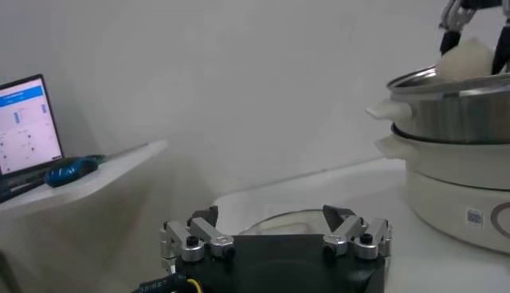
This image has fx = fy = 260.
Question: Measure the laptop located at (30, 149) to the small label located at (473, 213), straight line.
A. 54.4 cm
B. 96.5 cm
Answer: B. 96.5 cm

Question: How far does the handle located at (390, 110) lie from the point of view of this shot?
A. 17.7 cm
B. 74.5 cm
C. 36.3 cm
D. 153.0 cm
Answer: C. 36.3 cm

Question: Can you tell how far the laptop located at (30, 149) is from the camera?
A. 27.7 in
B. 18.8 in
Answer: A. 27.7 in

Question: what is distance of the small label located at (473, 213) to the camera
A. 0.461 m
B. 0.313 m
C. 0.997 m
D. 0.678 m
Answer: B. 0.313 m

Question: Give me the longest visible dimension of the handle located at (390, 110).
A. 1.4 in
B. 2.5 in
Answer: B. 2.5 in

